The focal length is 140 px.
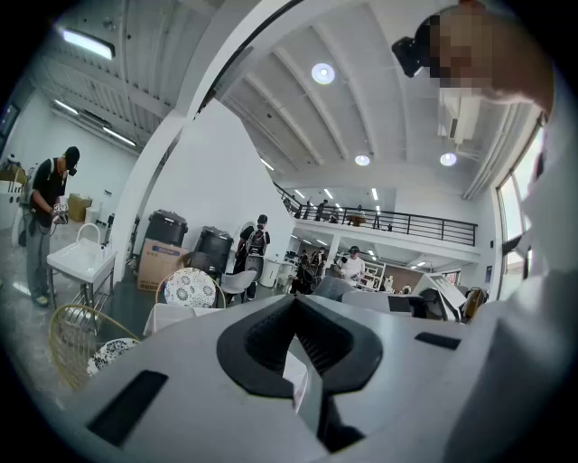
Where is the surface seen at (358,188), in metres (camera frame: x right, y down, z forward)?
(2.961, -1.830, 5.499)

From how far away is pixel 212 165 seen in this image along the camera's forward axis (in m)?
2.352

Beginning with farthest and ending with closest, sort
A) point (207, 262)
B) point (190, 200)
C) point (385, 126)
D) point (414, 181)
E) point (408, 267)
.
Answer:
1. point (408, 267)
2. point (414, 181)
3. point (385, 126)
4. point (190, 200)
5. point (207, 262)

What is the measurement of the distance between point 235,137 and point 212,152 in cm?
68.7

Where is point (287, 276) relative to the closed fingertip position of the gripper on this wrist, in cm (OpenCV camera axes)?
(-12.3, 136.1, 395.4)

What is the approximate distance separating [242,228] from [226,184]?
1049 mm

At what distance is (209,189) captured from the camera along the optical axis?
7.891 feet

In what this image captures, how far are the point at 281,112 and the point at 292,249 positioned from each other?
6048mm

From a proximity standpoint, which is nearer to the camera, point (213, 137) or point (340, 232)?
point (213, 137)

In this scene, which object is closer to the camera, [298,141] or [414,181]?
[414,181]

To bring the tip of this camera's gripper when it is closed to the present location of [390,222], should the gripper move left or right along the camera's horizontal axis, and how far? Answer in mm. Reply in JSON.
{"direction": "right", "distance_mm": 3904}

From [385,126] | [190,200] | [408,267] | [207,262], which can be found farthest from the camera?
[408,267]

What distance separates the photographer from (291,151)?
620.8 cm

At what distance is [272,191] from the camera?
3.721m

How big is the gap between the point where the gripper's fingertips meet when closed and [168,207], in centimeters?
277.6

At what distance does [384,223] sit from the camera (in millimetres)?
4878

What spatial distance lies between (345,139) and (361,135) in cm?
70.9

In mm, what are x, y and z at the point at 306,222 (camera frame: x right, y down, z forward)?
(711, -385, 6332)

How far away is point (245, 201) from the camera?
309.3 cm

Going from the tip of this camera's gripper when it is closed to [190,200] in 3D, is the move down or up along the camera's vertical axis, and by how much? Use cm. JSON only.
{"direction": "up", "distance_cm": 60.2}

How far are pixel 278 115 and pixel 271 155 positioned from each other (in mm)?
2480

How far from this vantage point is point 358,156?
164.41 inches

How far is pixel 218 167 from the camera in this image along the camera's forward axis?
2.447m

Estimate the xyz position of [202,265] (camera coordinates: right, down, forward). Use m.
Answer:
(-1.316, 0.523, 1.789)

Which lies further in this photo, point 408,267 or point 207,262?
point 408,267

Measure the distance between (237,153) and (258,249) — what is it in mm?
2226

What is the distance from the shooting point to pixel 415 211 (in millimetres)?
4162
